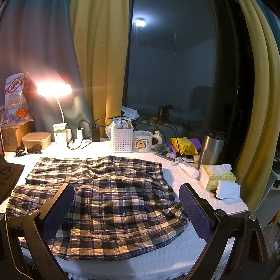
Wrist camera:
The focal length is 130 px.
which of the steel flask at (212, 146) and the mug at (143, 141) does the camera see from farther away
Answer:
The mug.
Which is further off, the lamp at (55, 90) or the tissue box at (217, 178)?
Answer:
The lamp.
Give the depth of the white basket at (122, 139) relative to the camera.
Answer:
578 mm.
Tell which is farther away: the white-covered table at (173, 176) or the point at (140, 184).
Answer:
The white-covered table at (173, 176).
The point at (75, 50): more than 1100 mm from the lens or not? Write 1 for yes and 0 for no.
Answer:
0
